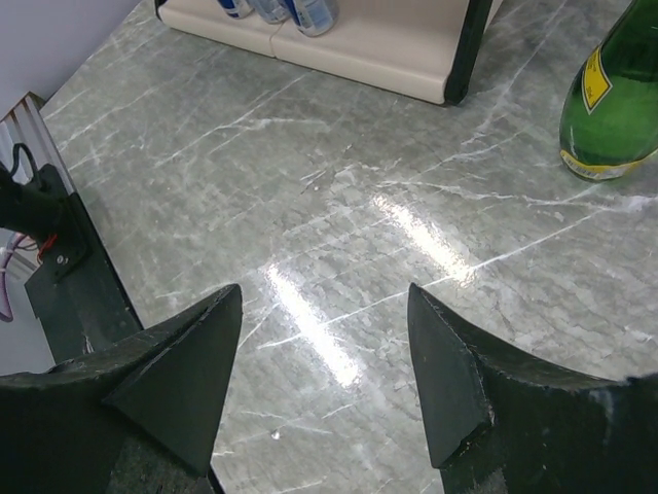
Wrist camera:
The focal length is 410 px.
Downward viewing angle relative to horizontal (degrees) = 62
